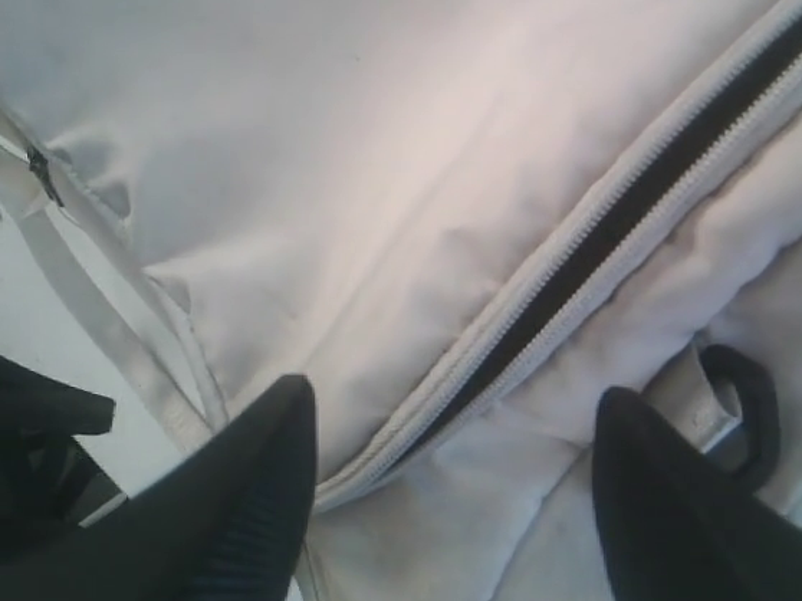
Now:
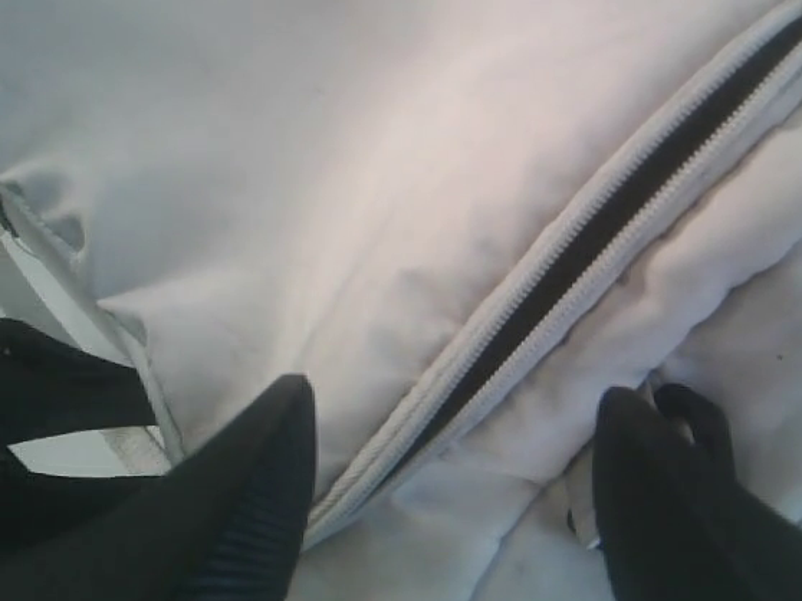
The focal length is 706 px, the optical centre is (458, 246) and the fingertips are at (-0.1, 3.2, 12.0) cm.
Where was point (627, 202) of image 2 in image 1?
[679, 157]
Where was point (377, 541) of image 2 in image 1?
[419, 497]
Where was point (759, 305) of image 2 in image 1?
out of view
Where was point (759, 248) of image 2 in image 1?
out of view
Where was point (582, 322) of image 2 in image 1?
[630, 280]
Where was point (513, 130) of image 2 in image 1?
[559, 89]
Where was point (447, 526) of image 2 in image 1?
[489, 485]
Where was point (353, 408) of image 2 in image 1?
[393, 364]
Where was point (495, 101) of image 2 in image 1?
[539, 62]
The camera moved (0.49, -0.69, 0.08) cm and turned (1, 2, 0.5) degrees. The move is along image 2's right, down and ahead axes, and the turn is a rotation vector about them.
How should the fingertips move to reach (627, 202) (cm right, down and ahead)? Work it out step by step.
Match in image 1: (679, 157)
Lens distortion: small
With the camera's turn undone = (679, 157) rotated by (-1, -2, -0.5) degrees = (651, 169)
Shift in y = 169 - 202 = -33 px
Pixels from centre = 169 - 246 = -77 px
Depth = (focal length * move down - pixels from centre * move ahead) / shift = (706 * (-0.69) - (-77) * 0.08) / (-33) = (-487.14 - (-6.16)) / (-33) = -480.98 / (-33) = 14.6 cm
Right of the camera = (x - centre x) * depth / focal length = (627 - 458) * 14.6 / 706 = 3.5 cm
Down from the camera = (y - centre y) * depth / focal length = (202 - 246) * 14.6 / 706 = -0.9 cm
Offset = (right, down, depth) - fingertips = (3.5, -0.9, 14.6) - (-0.1, 3.2, 12.0) = (3.6, -4.1, 2.6) cm
Would closing now pinch that exact spot? no
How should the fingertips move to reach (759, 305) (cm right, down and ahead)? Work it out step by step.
Match in image 1: out of view, so can't triangulate
Depth: about 15.2 cm
Right of the camera = (x - centre x) * depth / focal length = (759 - 458) * 15.2 / 706 = 6.5 cm
Down from the camera = (y - centre y) * depth / focal length = (305 - 246) * 15.2 / 706 = 1.3 cm
Offset = (right, down, depth) - fingertips = (6.5, 1.3, 15.2) - (-0.1, 3.2, 12.0) = (6.6, -1.9, 3.2) cm
Would closing now pinch that exact spot? no
